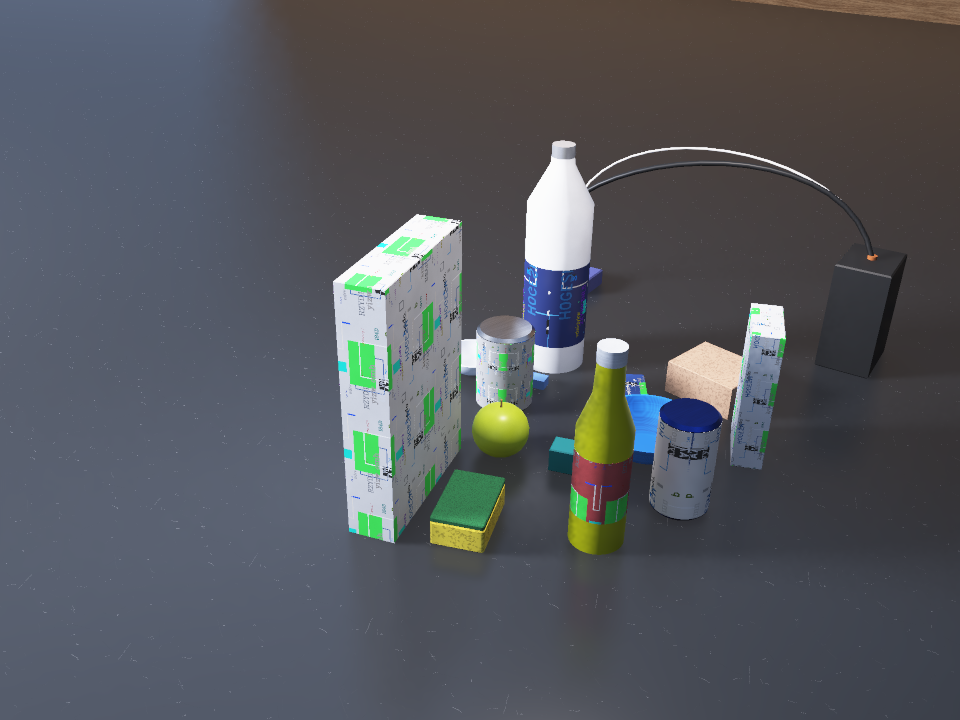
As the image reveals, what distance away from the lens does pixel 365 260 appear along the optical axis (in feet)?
3.066

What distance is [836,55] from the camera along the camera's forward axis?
3.289 meters

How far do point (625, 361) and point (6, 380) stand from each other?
0.867 meters

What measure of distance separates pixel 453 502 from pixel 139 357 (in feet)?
1.928

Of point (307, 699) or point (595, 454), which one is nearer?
point (307, 699)

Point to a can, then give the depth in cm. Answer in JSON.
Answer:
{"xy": [684, 458], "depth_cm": 101.5}

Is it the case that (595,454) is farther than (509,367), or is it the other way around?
(509,367)

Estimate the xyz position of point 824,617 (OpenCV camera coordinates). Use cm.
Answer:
(33.2, 24.8, 93.1)

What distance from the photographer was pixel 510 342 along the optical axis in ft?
3.904

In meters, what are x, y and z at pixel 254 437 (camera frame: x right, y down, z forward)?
(-0.278, 0.096, 1.190)

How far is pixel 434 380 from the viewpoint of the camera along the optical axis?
1042 mm

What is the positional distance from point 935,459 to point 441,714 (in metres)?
0.703

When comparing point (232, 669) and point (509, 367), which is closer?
point (232, 669)

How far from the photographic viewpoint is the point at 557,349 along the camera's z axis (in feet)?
4.338

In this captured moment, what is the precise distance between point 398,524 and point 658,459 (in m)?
0.287

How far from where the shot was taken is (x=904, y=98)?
2.766 m

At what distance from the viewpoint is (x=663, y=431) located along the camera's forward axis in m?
1.020

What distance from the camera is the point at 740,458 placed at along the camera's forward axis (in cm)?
114.3
